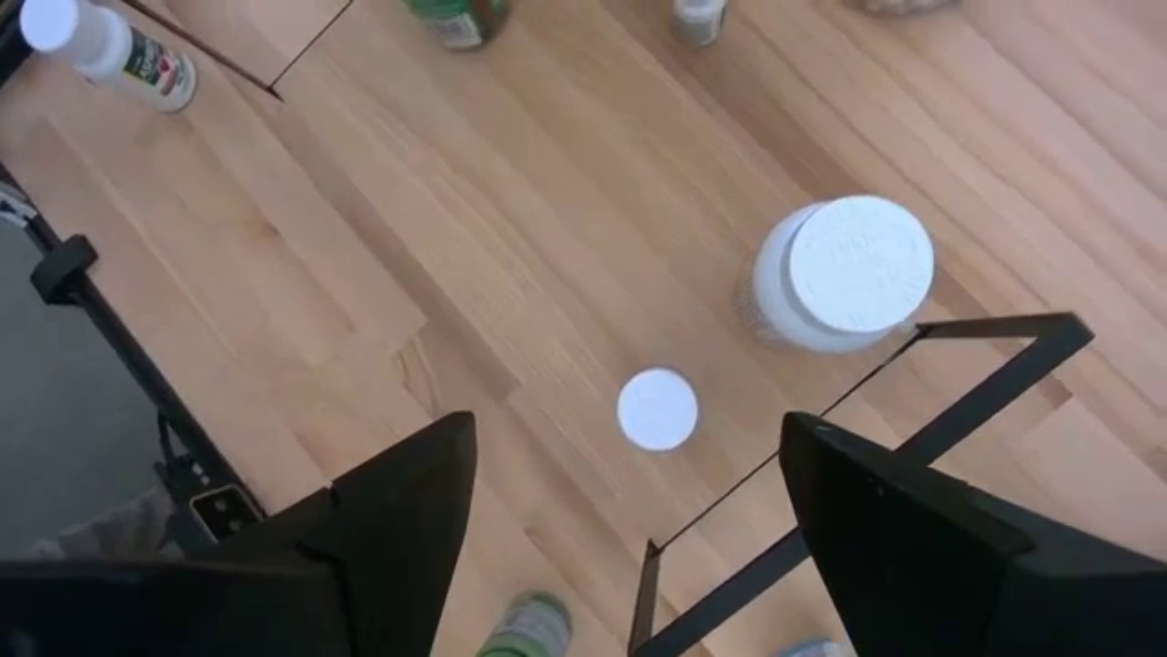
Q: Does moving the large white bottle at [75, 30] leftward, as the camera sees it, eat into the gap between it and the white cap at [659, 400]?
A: No.
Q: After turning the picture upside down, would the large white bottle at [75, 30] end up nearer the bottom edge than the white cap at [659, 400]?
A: Yes.
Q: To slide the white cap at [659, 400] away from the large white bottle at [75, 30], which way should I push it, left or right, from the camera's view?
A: Right.
